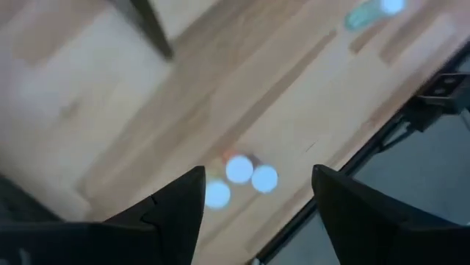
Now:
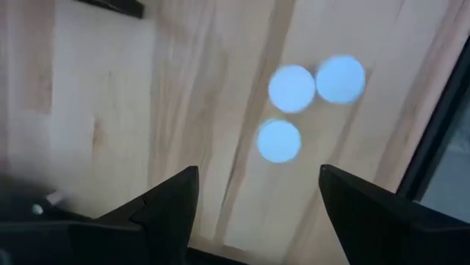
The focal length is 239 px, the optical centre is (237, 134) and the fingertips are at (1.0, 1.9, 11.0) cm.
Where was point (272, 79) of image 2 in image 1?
[232, 159]
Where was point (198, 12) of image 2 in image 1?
[206, 80]
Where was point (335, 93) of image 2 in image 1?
[259, 184]
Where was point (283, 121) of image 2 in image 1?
[226, 185]
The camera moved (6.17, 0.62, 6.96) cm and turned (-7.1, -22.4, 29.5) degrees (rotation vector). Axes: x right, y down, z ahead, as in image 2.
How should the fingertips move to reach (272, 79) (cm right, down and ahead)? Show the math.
In image 1: (232, 159)
Lens distortion: small
With the camera's turn undone = (232, 159) rotated by (7.1, 22.4, -29.5) degrees = (332, 105)
Shift in x = 332 - 272 = 60 px
Pixels from centre = 332 - 237 = 95 px
Depth = (focal length * move right - pixels from centre * move ahead) / shift = (239 * 6.17 - 95 * 6.96) / 60 = (1474.63 - 661.2) / 60 = 813.43 / 60 = 13.6 cm
Right of the camera = (x - centre x) * depth / focal length = (272 - 237) * 13.6 / 239 = 2.0 cm
Down from the camera = (y - centre y) * depth / focal length = (79 - 134) * 13.6 / 239 = -3.1 cm
Offset = (right, down, depth) - fingertips = (2.0, -3.1, 13.6) - (1.0, 1.9, 11.0) = (1.0, -5.0, 2.6) cm
Between the fingers? no
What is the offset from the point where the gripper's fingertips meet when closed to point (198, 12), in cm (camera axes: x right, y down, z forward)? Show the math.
In image 1: (206, 80)
Lens distortion: small
With the camera's turn undone = (206, 80) rotated by (7.1, 22.4, -29.5) degrees = (266, 48)
Shift in x = 266 - 198 = 68 px
Pixels from centre = 266 - 237 = 29 px
Depth = (focal length * move right - pixels from centre * move ahead) / shift = (239 * 6.17 - 29 * 6.96) / 68 = (1474.63 - 201.84) / 68 = 1272.79 / 68 = 18.7 cm
Right of the camera = (x - centre x) * depth / focal length = (198 - 237) * 18.7 / 239 = -3.1 cm
Down from the camera = (y - centre y) * depth / focal length = (12 - 134) * 18.7 / 239 = -9.5 cm
Offset = (right, down, depth) - fingertips = (-3.1, -9.5, 18.7) - (1.0, 1.9, 11.0) = (-4.1, -11.4, 7.7) cm
Between the fingers? no
